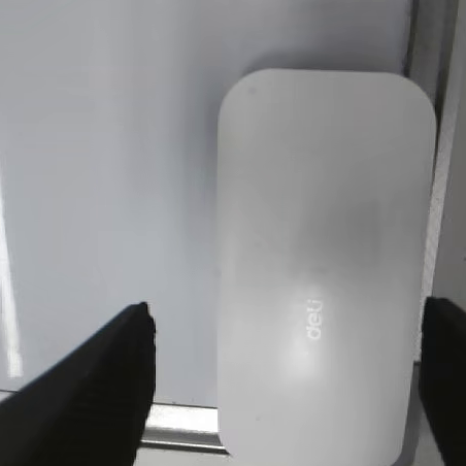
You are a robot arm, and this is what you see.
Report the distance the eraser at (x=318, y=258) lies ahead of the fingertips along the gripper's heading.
3.2 cm forward.

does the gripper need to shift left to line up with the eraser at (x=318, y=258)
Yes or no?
No

